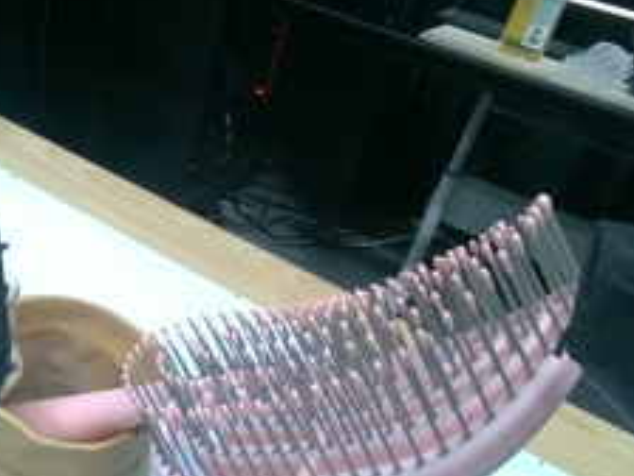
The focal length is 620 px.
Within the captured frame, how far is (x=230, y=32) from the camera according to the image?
64.95 inches

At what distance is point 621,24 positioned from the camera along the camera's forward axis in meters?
1.374

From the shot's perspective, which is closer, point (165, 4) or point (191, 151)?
point (165, 4)

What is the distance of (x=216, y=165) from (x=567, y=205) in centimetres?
96.5

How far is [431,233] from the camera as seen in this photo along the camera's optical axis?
65.91 inches

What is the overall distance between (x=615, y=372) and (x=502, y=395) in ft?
0.098

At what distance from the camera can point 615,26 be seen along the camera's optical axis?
1382mm

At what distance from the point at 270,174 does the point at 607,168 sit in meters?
0.996

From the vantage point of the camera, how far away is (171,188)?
1610 millimetres

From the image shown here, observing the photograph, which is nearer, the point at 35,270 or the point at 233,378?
the point at 233,378

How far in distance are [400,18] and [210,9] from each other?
0.443 metres

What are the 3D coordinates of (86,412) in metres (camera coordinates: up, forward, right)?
(-0.057, 0.197, -0.076)

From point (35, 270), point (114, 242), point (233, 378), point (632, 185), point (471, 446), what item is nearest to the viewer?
point (471, 446)

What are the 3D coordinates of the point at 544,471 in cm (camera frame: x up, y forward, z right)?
(-12.6, 36.0, 12.2)

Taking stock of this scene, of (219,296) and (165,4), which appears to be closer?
(219,296)

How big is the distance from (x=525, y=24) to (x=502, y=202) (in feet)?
1.819

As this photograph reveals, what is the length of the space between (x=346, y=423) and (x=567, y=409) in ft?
1.194

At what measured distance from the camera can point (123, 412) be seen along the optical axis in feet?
0.638

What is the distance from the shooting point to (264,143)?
6.798 ft

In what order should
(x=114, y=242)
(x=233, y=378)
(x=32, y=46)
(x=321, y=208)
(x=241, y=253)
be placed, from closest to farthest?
(x=233, y=378), (x=114, y=242), (x=241, y=253), (x=32, y=46), (x=321, y=208)

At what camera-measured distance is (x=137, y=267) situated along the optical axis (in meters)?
0.400

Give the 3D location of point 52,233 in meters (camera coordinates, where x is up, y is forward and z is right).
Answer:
(0.003, 0.402, -0.181)

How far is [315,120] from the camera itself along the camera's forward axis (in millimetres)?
1833
